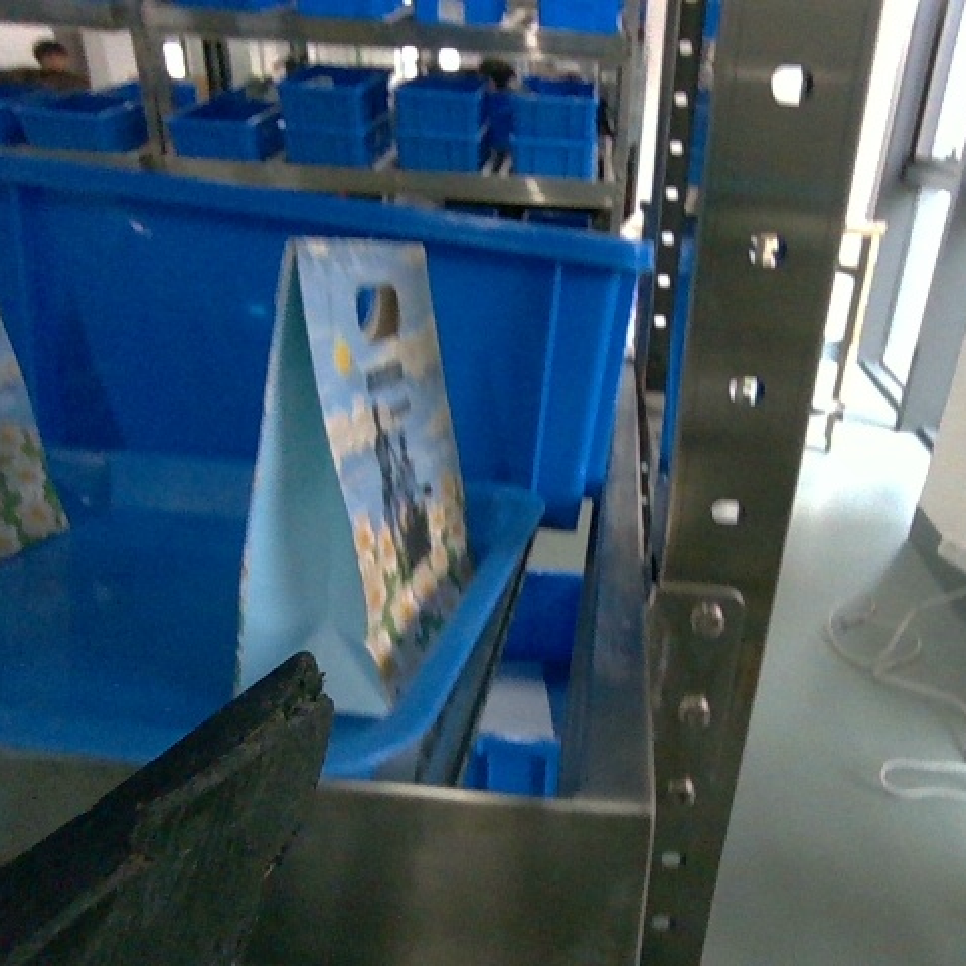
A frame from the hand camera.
[request] Left or right: which way must the jaws travel to line up with the steel-framed rack at [765, 401]?
[reply] right
[request] How far in front of the tool tip does the steel-framed rack at [765, 401] sit along the approach axis, ignoring sideways offset?
[reply] ~19 cm
